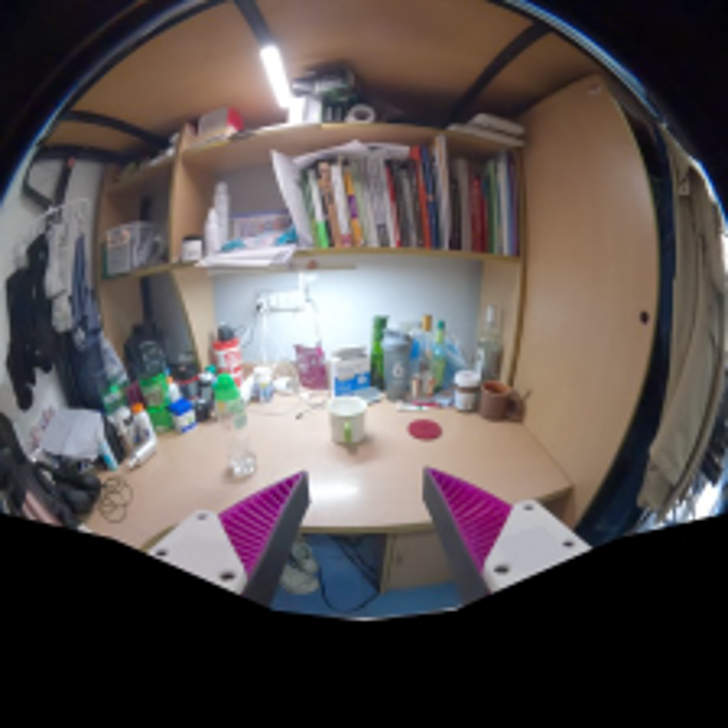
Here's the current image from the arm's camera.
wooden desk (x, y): <326, 489>
